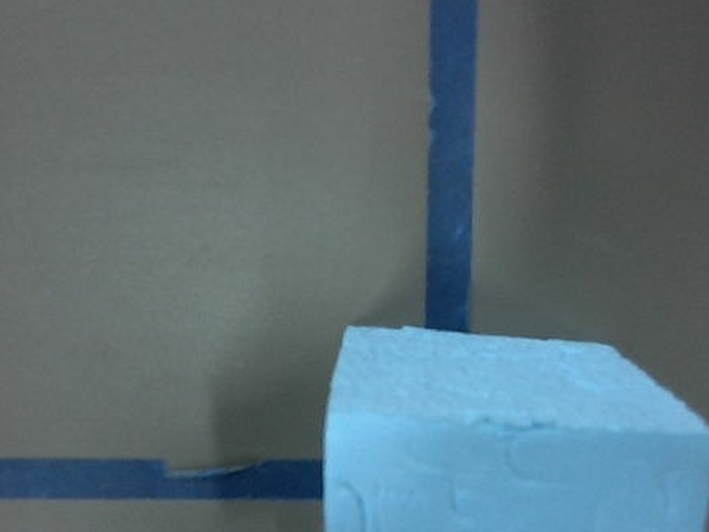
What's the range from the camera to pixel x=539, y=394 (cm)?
The picture puts pixel x=539, y=394 at a depth of 12.4 cm.
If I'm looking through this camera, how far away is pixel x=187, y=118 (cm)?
Pixel x=187, y=118 has a depth from the camera of 16.1 cm.
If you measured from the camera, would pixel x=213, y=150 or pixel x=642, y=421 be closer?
Comparing pixel x=213, y=150 and pixel x=642, y=421, the smaller distance from the camera belongs to pixel x=642, y=421.
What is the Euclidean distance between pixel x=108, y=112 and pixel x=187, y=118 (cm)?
Measured point to point, pixel x=108, y=112 and pixel x=187, y=118 are 1.7 cm apart.
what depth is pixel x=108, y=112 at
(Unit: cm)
Pixel x=108, y=112 appears at a camera distance of 16.2 cm.
